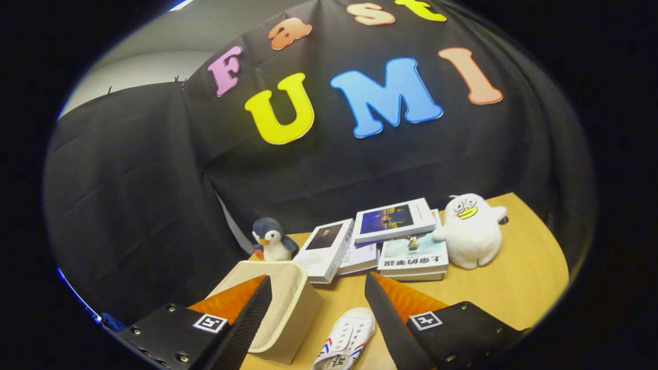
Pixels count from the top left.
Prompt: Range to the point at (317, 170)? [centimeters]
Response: About 83.7cm.

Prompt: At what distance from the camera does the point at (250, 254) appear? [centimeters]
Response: About 123.9cm.

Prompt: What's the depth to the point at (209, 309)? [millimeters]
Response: About 70mm.

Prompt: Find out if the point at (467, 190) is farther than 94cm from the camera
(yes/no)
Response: No.

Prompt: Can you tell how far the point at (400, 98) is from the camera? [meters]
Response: About 0.601m.

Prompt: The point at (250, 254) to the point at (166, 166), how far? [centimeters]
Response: About 92.8cm.

